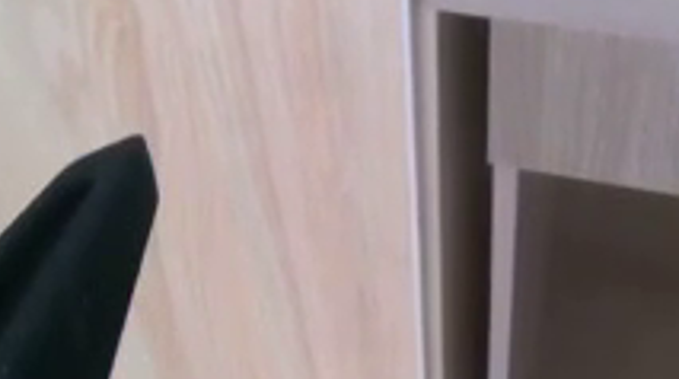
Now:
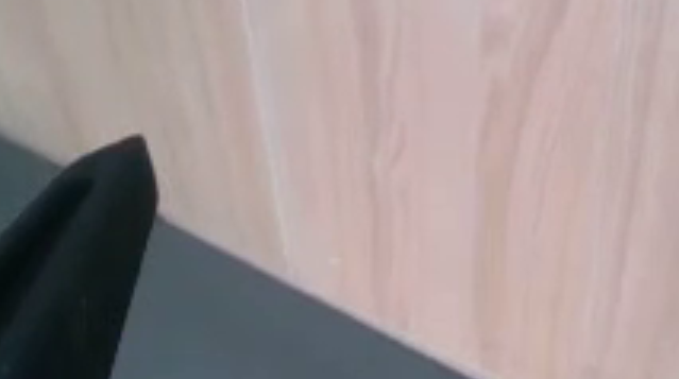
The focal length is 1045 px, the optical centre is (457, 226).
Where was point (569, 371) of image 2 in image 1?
out of view
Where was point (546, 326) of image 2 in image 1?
out of view
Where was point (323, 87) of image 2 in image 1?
out of view
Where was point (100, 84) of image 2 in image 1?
out of view
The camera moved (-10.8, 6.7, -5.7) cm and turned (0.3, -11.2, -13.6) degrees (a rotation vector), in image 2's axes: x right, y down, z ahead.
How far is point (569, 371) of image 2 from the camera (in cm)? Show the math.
In image 1: out of view, so can't triangulate
Estimated depth ≈ 96.6 cm
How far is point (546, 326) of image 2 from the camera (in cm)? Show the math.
In image 1: out of view, so can't triangulate
Estimated depth ≈ 93.6 cm
